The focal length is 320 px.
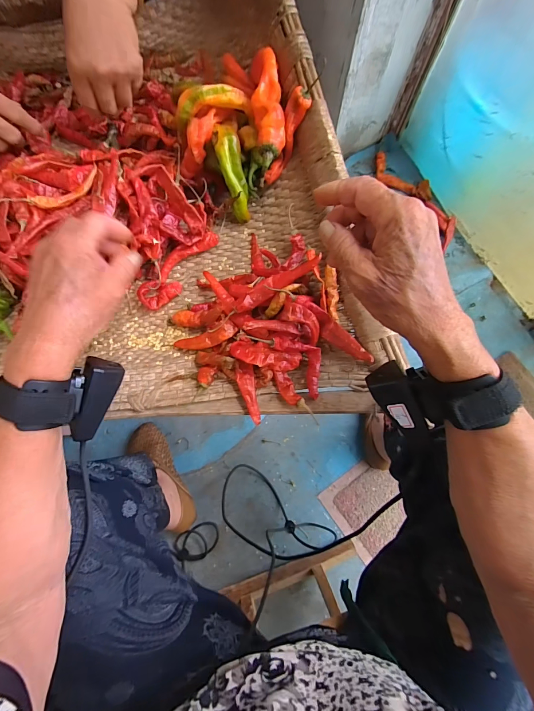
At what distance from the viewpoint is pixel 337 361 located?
0.349 metres

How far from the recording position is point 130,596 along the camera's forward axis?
293 mm

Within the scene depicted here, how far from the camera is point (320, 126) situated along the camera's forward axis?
353 mm

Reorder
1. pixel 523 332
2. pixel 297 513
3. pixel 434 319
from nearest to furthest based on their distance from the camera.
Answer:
pixel 434 319 → pixel 297 513 → pixel 523 332

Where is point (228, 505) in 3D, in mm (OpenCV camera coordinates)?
(-83, 328, 698)

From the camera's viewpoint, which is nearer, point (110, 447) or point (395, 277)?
point (395, 277)

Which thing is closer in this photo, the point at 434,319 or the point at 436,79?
the point at 434,319

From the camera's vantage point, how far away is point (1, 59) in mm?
476

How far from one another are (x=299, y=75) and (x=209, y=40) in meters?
0.232

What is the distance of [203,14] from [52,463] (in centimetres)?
63.6

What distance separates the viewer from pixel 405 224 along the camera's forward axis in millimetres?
199

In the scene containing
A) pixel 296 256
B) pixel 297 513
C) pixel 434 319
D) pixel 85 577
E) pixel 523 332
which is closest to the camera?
pixel 434 319

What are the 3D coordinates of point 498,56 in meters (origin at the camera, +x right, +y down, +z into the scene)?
(0.446, -0.577, 0.617)

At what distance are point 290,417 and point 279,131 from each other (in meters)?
0.551

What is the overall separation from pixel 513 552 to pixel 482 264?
32.57 inches

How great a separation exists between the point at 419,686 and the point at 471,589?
0.365 feet

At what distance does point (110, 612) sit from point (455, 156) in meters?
1.071

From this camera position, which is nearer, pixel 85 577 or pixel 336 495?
pixel 85 577

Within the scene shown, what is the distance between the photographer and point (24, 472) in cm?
22.4

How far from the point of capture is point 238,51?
0.444 m

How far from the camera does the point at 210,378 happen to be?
33.1cm

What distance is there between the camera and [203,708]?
0.830 ft

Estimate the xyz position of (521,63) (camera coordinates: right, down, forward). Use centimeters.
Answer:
(47.0, -54.1, 59.2)
